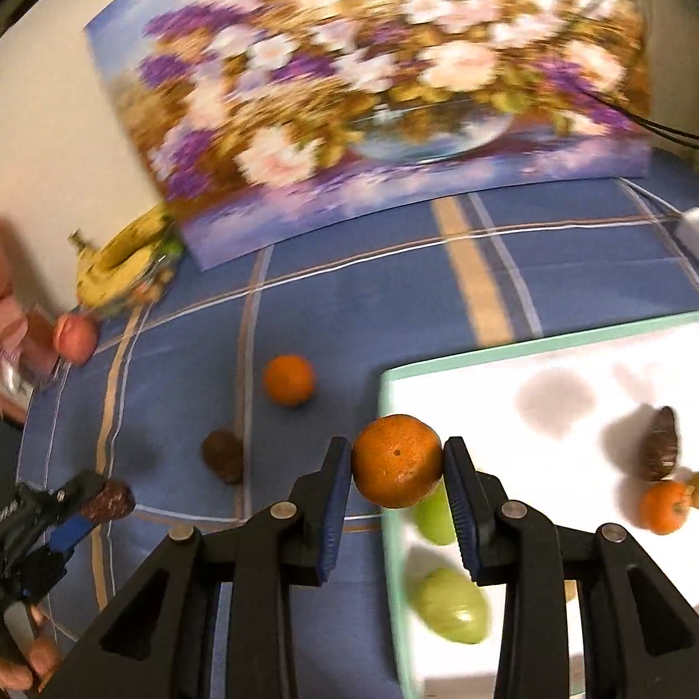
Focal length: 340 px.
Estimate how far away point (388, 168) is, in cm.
30.8
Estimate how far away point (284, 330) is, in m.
0.289
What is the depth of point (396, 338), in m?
0.259
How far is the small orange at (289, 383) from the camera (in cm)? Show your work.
Real span ≈ 3.8 cm
Endpoints: (289, 355), (289, 407)
Span in pixels = 407 − 355 = 52 px
Distance = focal length × real span / span in pixels = 340 × 3.8 / 52 = 24.8 cm
